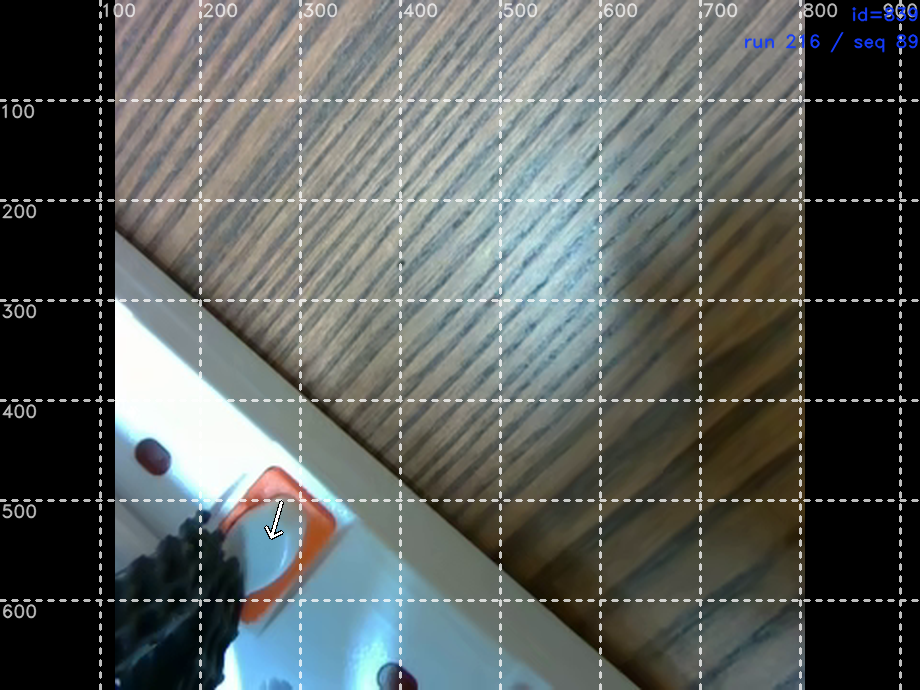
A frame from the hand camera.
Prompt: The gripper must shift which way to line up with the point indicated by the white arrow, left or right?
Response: left

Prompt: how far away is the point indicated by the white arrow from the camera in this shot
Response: 101 millimetres

